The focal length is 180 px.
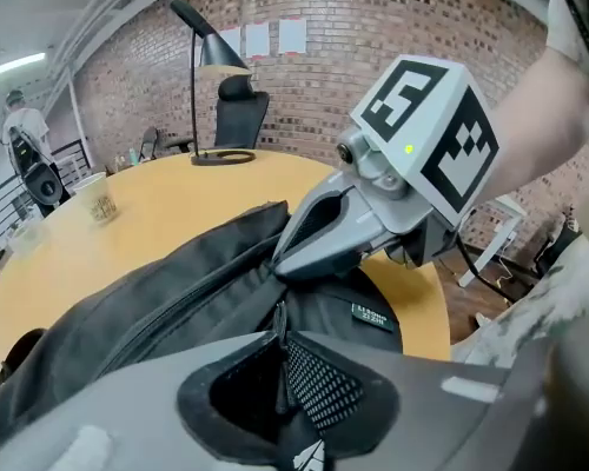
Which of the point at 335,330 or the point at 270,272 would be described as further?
the point at 270,272

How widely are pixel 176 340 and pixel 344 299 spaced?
0.13m

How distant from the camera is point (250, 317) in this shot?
0.365ft

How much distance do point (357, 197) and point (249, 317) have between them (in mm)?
114

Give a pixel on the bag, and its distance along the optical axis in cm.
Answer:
[171, 290], 9.8 cm

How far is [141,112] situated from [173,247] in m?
2.71

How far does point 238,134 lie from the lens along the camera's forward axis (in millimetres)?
1079

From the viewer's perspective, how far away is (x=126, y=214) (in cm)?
26.4

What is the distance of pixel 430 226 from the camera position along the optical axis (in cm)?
9.7

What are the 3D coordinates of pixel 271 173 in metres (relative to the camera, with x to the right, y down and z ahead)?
(-0.059, -0.164, 0.454)

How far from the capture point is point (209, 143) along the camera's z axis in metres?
1.65

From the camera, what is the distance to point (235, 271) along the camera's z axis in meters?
0.13

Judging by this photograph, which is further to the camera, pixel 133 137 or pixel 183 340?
pixel 133 137

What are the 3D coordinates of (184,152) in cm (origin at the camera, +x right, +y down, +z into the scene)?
(-78.9, -62.0, 109.6)

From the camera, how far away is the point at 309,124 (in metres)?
1.36

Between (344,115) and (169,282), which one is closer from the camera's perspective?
(169,282)

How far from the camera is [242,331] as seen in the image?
10.0 cm

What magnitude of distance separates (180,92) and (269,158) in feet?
5.89
